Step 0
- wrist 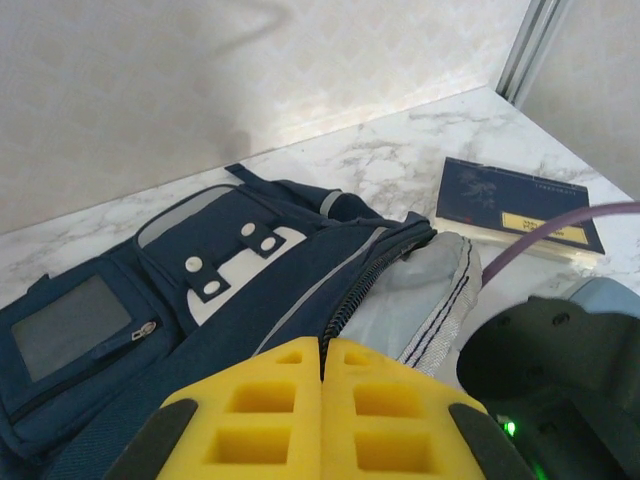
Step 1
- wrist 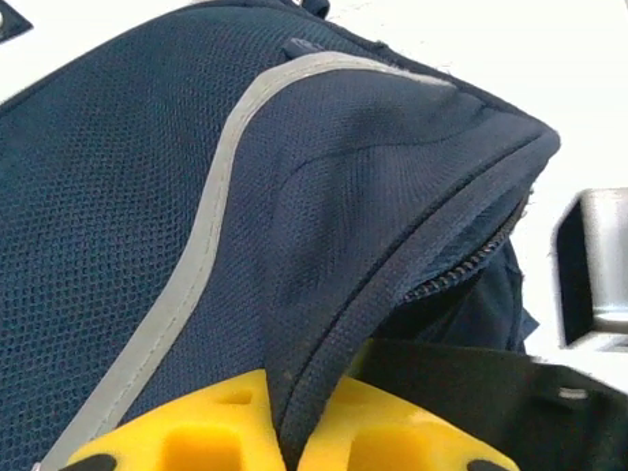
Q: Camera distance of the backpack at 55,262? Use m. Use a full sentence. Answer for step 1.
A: Seen from the camera, the backpack at 55,262 lies at a depth of 0.137 meters.
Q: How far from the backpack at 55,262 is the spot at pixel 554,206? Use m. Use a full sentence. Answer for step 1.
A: A string stretched from the spot at pixel 554,206 to the backpack at 55,262 would measure 0.386 meters.
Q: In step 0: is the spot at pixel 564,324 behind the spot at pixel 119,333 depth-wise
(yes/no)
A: no
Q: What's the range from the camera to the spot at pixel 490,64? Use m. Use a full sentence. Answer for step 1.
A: The image puts the spot at pixel 490,64 at a depth of 0.440 meters.
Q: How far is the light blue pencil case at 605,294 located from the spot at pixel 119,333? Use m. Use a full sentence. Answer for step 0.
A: The distance of the light blue pencil case at 605,294 from the spot at pixel 119,333 is about 0.448 meters.
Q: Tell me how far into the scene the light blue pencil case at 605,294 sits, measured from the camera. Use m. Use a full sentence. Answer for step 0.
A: The camera sees the light blue pencil case at 605,294 at a depth of 0.379 meters.
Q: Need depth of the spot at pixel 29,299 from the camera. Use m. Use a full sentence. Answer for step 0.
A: From the lens, the spot at pixel 29,299 is about 0.342 meters away.
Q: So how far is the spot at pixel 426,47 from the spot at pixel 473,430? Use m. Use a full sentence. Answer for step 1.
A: The segment joining the spot at pixel 426,47 and the spot at pixel 473,430 has a length of 0.360 meters.
